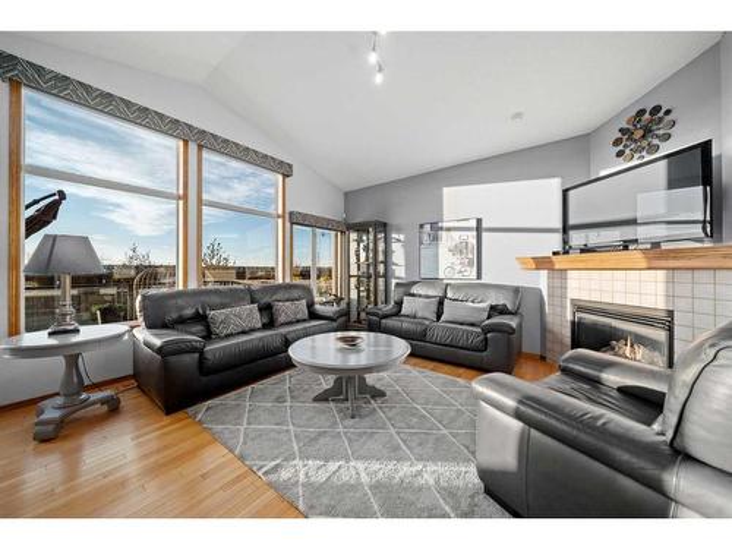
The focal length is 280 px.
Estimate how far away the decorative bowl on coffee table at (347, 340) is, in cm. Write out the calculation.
Opposite edges: (336, 339), (362, 340)
Physical size: about 22.0 cm
Size in pixels = sqrt((362 - 336)^2 + (340 - 339)^2) = 26 px
Depth = focal length * physical size / size in pixels = 280 * 22.0 / 26 = 236.9 cm
